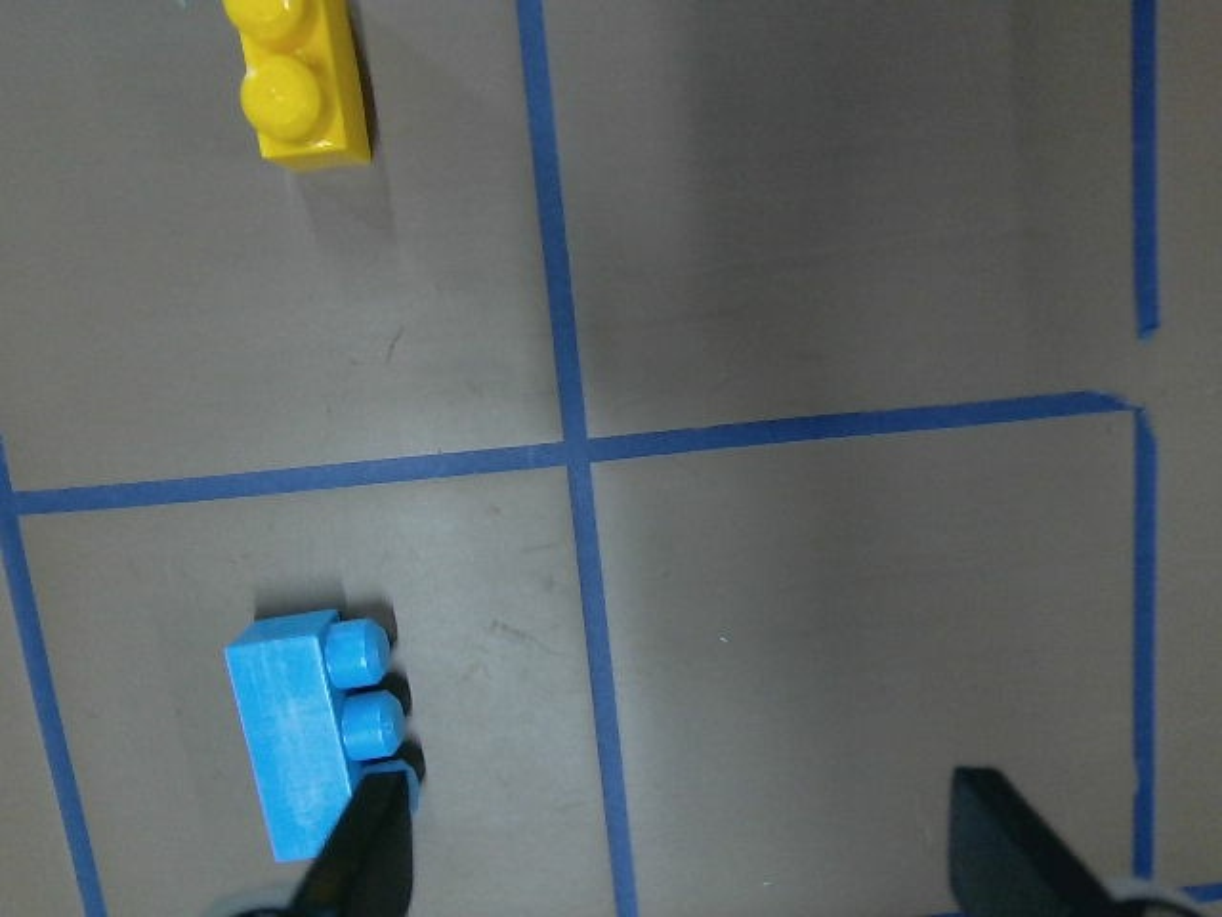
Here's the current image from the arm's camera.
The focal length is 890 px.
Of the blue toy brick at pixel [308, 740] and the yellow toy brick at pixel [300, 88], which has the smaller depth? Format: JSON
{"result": "yellow toy brick"}
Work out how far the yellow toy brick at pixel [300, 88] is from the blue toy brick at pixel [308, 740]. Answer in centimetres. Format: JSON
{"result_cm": 24.3}
